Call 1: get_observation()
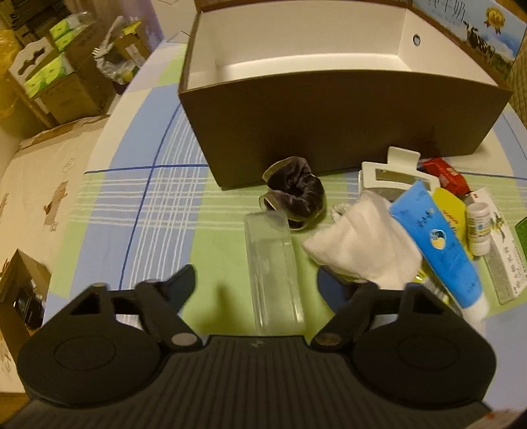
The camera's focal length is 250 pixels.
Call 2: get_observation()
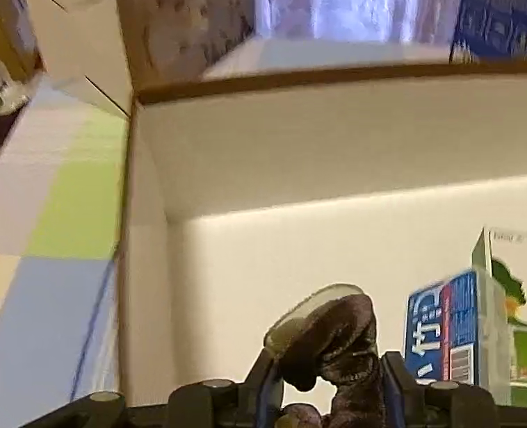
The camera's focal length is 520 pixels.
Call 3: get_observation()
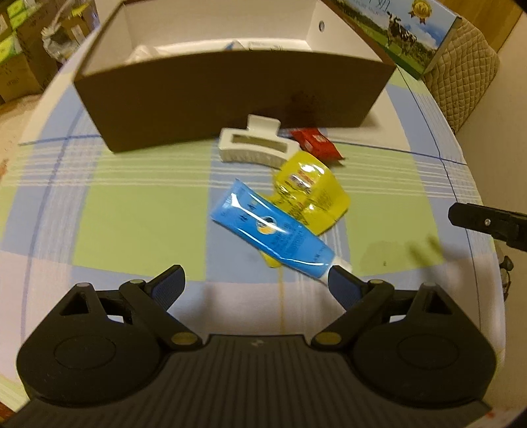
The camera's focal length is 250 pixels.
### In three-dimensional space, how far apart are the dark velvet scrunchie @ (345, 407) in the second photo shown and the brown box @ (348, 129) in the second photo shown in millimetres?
229 mm

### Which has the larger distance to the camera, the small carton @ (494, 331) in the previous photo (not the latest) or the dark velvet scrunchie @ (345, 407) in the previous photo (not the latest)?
The small carton

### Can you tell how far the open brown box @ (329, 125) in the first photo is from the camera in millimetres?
185 mm

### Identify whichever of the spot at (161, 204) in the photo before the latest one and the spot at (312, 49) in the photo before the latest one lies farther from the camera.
The spot at (312, 49) in the photo before the latest one

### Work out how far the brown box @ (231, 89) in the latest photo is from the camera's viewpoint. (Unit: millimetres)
223 mm

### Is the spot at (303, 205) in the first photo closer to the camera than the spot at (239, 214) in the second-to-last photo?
Yes

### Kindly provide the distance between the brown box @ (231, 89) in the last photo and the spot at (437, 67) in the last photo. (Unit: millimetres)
722 mm

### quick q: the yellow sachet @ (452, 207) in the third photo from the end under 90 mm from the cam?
No

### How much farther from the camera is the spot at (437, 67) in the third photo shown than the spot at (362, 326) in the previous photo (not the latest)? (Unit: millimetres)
376 mm

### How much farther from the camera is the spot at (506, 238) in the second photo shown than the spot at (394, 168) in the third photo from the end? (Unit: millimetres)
104 mm

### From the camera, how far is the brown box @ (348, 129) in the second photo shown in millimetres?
330 mm

